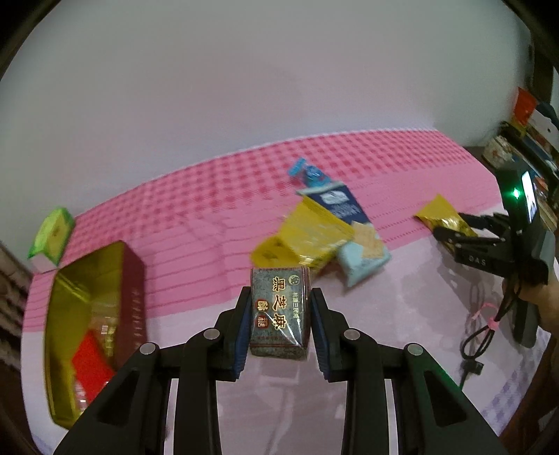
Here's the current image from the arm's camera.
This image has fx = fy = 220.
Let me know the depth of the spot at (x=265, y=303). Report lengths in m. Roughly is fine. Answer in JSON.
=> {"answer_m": 0.10}
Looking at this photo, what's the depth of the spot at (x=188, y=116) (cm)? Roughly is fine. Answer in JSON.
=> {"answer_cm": 33}
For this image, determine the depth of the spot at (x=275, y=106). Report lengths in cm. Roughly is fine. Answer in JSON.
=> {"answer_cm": 36}
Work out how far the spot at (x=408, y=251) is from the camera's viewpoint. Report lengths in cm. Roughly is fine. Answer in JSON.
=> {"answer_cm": 23}
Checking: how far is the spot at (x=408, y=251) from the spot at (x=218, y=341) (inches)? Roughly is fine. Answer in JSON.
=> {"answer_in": 9}
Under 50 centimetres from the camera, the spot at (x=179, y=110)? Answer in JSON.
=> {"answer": true}
